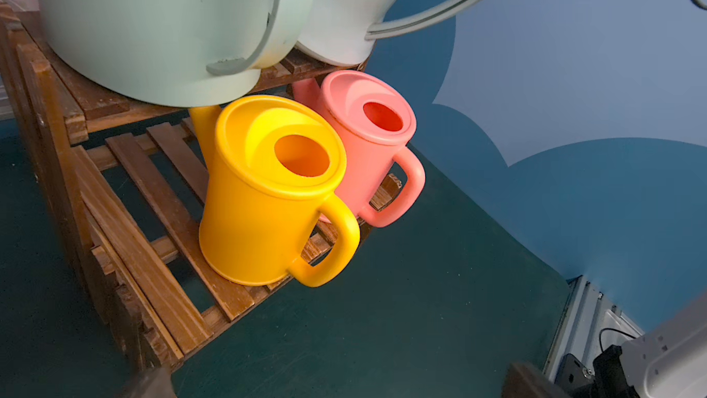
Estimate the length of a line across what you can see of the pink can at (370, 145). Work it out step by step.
Actual size ≈ 13.6 cm
Edges: (338, 70), (401, 215)
Size in the image = √((401 - 338)² + (215 - 70)²) = 158 px
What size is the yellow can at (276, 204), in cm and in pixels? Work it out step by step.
Actual size ≈ 13.9 cm
Edges: (268, 95), (282, 278)
Size in the image = √((282 - 268)² + (278 - 95)²) = 184 px
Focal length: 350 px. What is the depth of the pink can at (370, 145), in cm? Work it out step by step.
Depth = focal length · actual size / size in the image = 350 · 13.6 / 158 = 30.1 cm
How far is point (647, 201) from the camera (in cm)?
57.5
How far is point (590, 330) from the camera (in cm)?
60.6
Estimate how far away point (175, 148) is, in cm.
33.9
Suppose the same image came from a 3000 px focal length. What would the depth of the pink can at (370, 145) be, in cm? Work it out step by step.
Depth = focal length · actual size / size in the image = 3000 · 13.6 / 158 = 258.2 cm
